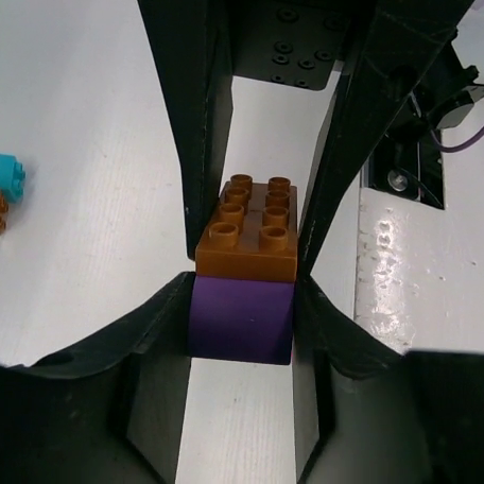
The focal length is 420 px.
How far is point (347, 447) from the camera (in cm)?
6.1
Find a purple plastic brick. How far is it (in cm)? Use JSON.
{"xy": [241, 318], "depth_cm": 12.3}
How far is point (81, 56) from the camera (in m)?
0.43
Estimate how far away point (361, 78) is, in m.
0.11
